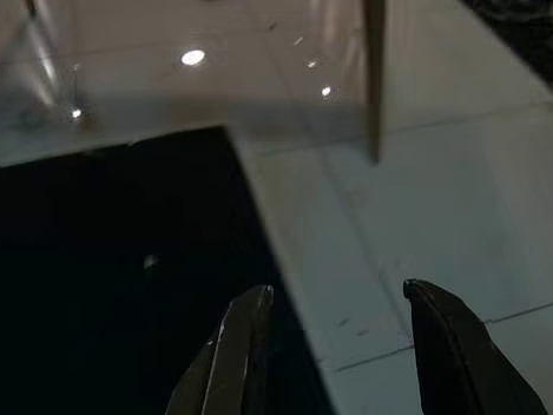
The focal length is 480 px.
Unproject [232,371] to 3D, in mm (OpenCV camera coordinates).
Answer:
(-7, 27, 77)

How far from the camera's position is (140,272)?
916 mm

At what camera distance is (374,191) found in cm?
106.9

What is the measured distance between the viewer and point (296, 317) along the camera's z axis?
2.889 ft

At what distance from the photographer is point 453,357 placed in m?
0.077

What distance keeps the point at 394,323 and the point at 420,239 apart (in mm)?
203

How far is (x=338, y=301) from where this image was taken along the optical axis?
902 millimetres

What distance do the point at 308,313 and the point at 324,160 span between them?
1.297 feet

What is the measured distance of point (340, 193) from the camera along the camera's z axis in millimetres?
1066

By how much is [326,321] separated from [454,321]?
81.5 centimetres

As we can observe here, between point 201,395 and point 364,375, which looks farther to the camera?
point 364,375

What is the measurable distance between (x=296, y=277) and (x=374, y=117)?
407 millimetres

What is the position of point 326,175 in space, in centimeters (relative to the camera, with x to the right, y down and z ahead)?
(11.5, -7.4, 110.4)

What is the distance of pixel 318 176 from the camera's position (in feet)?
3.611

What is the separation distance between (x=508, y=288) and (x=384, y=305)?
25.3 centimetres

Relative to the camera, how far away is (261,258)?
939 millimetres

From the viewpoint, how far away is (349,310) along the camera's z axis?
890mm

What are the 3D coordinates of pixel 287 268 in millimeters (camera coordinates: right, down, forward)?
(22, 118, 937)

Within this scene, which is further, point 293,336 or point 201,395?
point 293,336

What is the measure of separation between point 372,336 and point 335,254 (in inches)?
7.24
